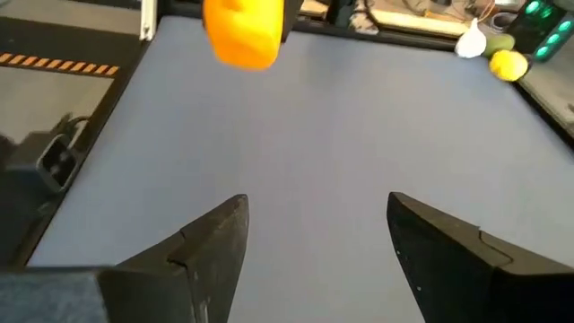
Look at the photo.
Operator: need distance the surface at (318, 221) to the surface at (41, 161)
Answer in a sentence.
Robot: The distance separating the surface at (318, 221) and the surface at (41, 161) is roughly 0.275m.
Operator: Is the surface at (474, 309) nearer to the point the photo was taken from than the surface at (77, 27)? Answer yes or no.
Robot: yes
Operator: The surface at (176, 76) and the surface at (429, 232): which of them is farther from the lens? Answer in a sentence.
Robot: In this photo, of the surface at (176, 76) and the surface at (429, 232), the more distant one is the surface at (176, 76).
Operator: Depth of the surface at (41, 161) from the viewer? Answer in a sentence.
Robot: The estimated depth of the surface at (41, 161) from the camera is 0.263m.
